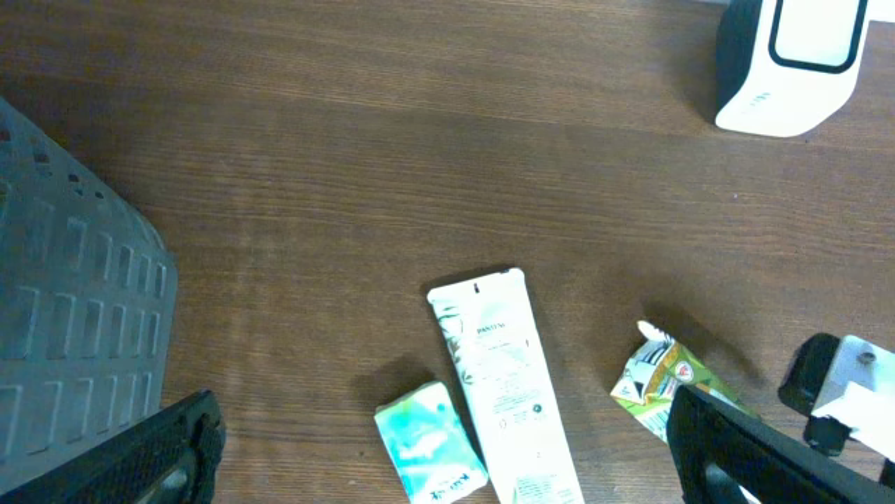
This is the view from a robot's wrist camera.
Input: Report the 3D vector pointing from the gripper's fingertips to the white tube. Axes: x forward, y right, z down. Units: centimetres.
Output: (23.9, 2.5, 0.6)
